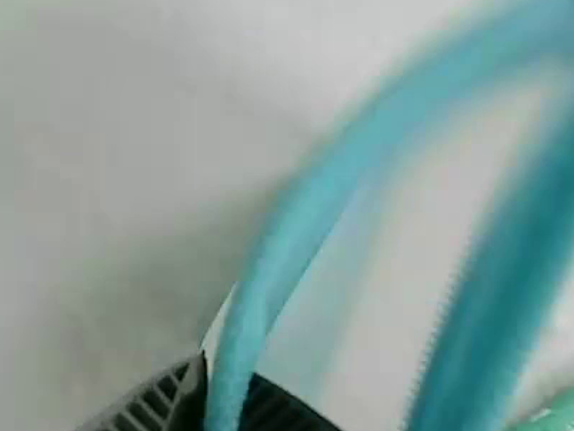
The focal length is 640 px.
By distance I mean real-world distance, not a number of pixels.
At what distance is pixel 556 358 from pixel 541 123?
0.12 m

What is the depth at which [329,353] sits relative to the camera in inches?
12.66

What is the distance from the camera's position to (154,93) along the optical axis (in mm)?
342

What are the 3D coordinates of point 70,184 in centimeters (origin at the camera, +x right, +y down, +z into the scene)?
(-11.1, -1.6, 32.4)

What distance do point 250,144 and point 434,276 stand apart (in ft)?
0.38

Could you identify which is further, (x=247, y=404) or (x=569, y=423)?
(x=569, y=423)

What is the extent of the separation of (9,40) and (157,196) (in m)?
0.12

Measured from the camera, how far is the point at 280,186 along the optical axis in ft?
1.10

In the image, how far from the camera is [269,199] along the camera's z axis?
0.33m

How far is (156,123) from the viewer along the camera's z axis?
338 mm

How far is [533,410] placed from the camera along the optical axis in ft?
1.06

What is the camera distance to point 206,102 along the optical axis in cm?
34.4

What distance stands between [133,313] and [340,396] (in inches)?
4.32

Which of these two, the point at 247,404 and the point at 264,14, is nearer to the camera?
the point at 247,404

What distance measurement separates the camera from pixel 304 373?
0.32 meters

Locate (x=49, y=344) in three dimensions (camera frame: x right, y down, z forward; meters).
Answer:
(-0.115, 0.062, 0.304)

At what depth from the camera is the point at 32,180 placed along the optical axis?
1.059 ft

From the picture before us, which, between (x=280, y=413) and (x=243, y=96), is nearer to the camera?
(x=280, y=413)

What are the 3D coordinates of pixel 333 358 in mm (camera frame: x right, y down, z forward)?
(23, 71, 321)

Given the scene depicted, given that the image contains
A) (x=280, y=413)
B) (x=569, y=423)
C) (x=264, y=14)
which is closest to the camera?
(x=280, y=413)

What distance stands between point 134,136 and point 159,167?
0.85 inches

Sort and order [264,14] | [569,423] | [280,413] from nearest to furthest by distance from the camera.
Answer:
[280,413] → [569,423] → [264,14]

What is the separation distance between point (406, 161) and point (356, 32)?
0.259 feet
